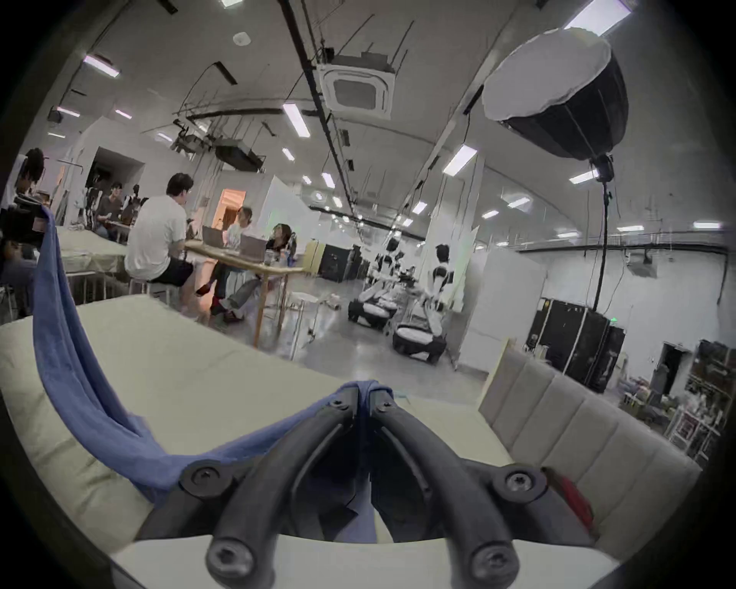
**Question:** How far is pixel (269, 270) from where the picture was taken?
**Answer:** ~1.586 m

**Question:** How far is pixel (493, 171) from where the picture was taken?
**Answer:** ~5.225 m

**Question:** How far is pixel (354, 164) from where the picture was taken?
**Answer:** ~7.708 m

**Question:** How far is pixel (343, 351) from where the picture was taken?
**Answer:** ~2.380 m

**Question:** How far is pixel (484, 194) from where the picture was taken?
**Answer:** ~6.159 m

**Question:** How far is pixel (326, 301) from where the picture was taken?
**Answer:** ~4.423 m

